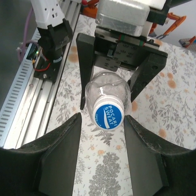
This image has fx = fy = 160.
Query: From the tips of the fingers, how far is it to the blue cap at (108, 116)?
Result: Around 0.7cm
